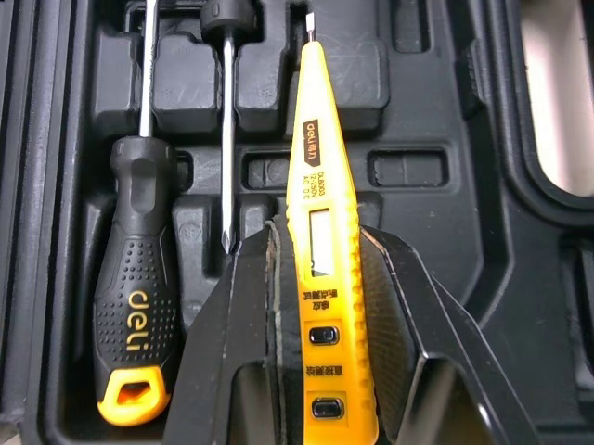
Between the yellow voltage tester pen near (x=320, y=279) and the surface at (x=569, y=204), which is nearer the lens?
yellow voltage tester pen near (x=320, y=279)
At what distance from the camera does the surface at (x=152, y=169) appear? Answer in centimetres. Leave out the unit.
11.5
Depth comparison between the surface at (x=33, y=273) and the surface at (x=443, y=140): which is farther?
surface at (x=443, y=140)
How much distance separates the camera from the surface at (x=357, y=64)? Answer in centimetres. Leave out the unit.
11.8
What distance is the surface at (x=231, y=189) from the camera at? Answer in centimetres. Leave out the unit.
12.1
